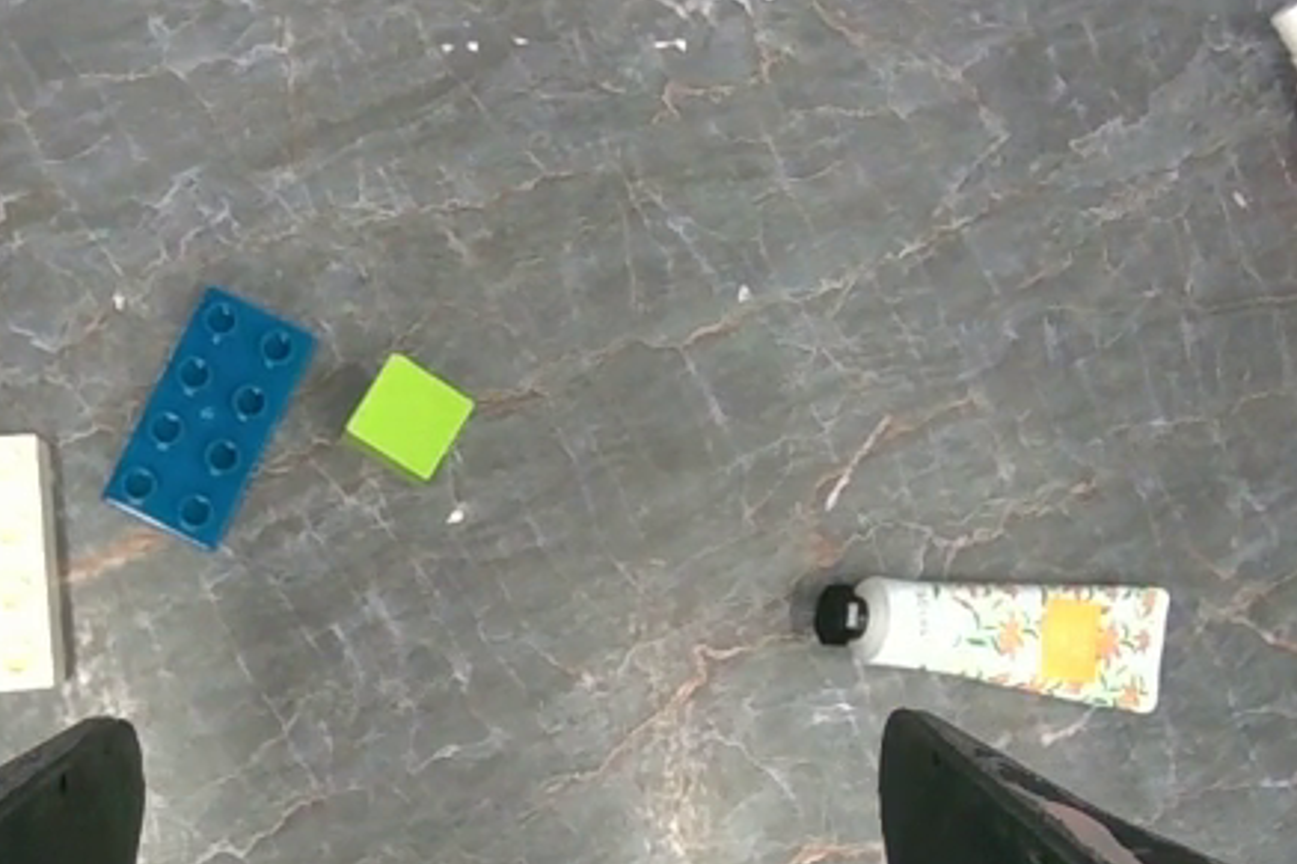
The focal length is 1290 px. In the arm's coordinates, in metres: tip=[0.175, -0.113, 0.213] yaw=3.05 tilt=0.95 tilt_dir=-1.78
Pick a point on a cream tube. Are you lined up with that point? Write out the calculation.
Cream tube: pixel (1064, 642)
Going straight down, the gripper lands at: (386, 696)
Error right in the image ≈ 0.197 m
Error up in the image ≈ 0.013 m
Image right, in the arm's axes = (cos(yaw), sin(yaw)) = (cos(3.05), sin(3.05)) = (-0.996, 0.091)
Image up, in the arm's axes = (-sin(yaw), cos(yaw)) = (-0.091, -0.996)
Move = error right * image right + error up * image up = 0.197 * (-0.996, 0.091) + 0.013 * (-0.091, -0.996) = (-0.197, 0.005) m
Goal = tip + move = (0.175, -0.113) + (-0.197, 0.005) = (-0.022, -0.108) m
Distance to move = sqrt((-0.197)^2 + 0.005^2) = 0.197 m
Lined up (within 0.02 m)? 0.197 >= 0.02, so no
